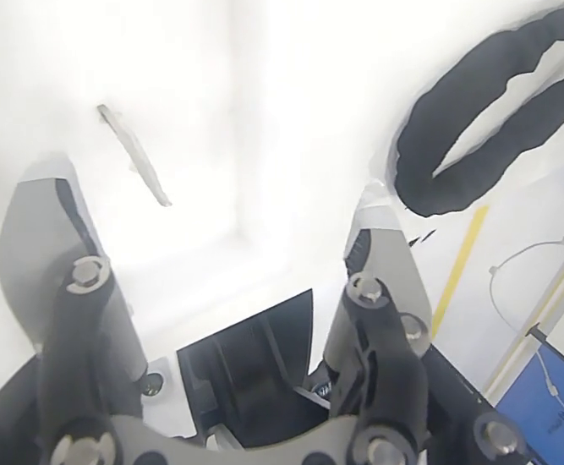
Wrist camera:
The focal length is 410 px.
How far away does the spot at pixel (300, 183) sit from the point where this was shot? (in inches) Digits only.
10.7
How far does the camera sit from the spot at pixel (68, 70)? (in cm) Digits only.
13.8
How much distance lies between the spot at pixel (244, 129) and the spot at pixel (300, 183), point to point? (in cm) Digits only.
8.2
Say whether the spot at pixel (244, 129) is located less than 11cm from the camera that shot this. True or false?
False.
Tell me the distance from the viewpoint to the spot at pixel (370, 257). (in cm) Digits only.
11.6
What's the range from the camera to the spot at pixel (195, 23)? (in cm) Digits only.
15.1
